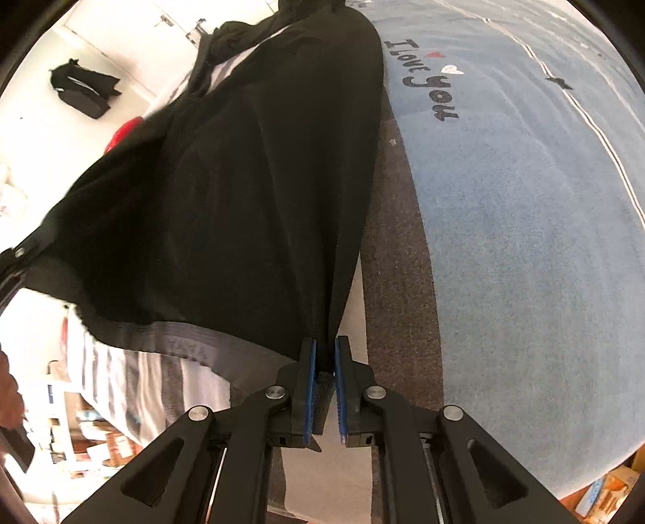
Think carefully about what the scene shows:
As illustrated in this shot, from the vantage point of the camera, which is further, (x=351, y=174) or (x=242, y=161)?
(x=242, y=161)

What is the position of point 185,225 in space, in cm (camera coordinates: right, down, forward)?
(-12.5, -5.1, 19.9)

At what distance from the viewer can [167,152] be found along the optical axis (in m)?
0.260

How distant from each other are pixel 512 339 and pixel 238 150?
0.832 feet

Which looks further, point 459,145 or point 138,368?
point 138,368

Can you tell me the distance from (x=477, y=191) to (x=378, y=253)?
7.7 centimetres

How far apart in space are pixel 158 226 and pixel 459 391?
286 mm

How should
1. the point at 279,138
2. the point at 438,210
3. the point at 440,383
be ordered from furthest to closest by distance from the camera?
the point at 279,138 → the point at 438,210 → the point at 440,383

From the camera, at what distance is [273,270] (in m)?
0.153

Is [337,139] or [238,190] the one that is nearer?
[337,139]

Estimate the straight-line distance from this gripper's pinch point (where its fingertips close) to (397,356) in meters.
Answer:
0.039

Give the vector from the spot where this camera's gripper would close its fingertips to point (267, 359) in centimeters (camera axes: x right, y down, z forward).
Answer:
(-3.3, 0.9, 0.9)

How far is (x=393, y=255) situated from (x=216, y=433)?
0.401 ft

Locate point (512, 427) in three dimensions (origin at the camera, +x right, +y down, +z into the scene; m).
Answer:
(0.104, 0.080, 0.089)

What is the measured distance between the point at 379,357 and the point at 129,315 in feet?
0.772

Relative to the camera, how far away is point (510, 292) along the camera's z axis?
0.108 metres

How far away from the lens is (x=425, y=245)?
13.3 cm

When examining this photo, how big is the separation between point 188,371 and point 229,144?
0.680 feet

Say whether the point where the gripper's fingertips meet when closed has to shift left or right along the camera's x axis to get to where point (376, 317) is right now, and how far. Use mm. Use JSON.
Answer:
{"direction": "right", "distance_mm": 28}

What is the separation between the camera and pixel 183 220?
202mm

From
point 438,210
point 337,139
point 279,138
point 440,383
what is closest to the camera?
point 440,383

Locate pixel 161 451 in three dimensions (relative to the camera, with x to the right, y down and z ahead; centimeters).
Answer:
(-4.4, 4.7, 4.6)

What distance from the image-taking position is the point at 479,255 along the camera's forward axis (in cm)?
11.9

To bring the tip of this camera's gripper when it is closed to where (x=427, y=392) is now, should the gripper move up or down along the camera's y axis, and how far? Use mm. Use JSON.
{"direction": "down", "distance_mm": 22}

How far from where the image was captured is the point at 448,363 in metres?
0.114

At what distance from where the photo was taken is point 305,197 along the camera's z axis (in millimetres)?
153

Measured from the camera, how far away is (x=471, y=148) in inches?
5.17
